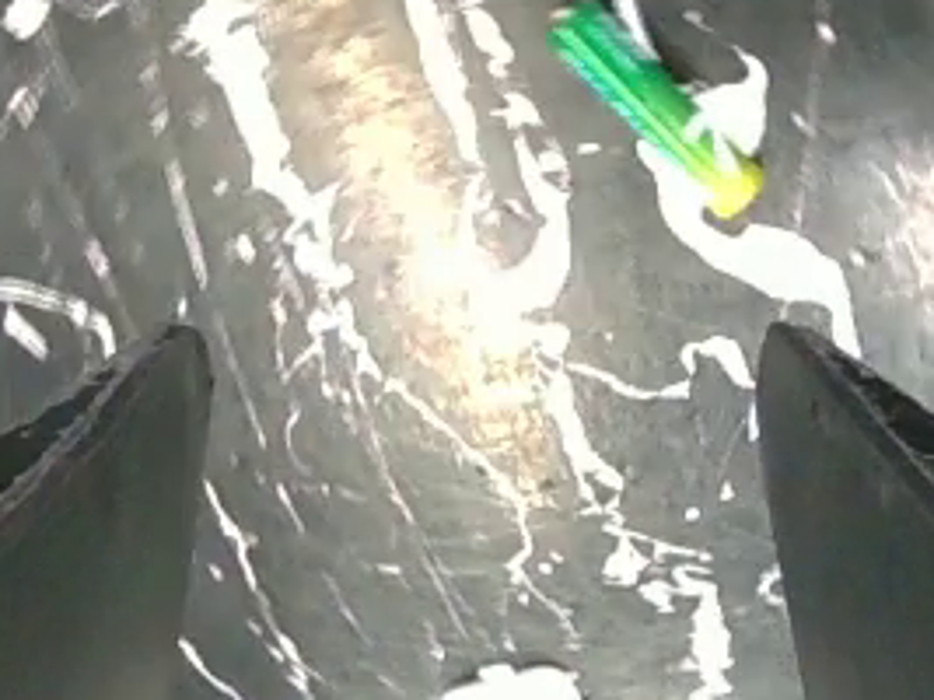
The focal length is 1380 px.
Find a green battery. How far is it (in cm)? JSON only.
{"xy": [596, 47], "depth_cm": 22.1}
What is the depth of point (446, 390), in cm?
25.7
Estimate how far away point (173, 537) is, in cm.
13.4
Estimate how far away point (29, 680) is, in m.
0.092
